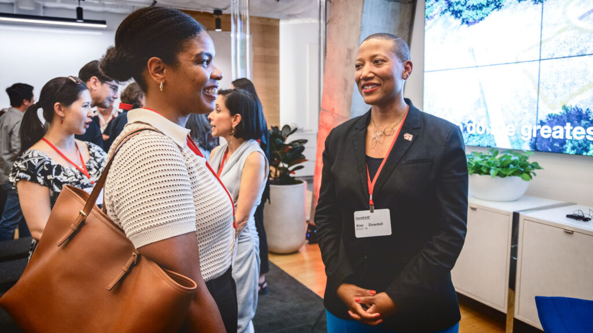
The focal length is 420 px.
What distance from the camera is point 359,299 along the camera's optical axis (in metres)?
1.38

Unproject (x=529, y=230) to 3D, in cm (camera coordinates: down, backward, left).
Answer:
(39, -254, -141)

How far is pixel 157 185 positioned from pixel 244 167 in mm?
1685

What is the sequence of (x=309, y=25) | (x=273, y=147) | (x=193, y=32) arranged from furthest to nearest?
(x=309, y=25) → (x=273, y=147) → (x=193, y=32)

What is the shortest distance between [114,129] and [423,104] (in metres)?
2.81

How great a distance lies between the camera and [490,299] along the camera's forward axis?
277 centimetres

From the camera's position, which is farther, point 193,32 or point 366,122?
point 366,122

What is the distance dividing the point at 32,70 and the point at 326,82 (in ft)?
17.3

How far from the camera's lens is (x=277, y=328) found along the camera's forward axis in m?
2.82

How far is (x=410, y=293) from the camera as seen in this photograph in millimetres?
1328

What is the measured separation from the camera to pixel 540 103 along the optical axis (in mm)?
2871

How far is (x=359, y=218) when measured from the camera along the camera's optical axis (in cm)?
141

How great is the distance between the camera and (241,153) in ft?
8.44

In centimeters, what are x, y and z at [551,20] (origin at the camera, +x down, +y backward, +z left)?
(-96, -275, -167)

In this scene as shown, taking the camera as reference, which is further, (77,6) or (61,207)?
(77,6)

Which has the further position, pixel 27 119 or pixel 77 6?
pixel 77 6

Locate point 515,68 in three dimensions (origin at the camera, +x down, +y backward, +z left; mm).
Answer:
(-703, -3012, -1571)

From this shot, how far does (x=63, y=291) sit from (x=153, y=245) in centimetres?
22

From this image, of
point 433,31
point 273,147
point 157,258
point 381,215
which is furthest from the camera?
point 273,147

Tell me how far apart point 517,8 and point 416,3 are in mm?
1197

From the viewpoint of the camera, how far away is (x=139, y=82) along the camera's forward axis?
3.41 ft

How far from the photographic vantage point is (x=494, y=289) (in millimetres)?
2729

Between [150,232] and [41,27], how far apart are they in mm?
7550
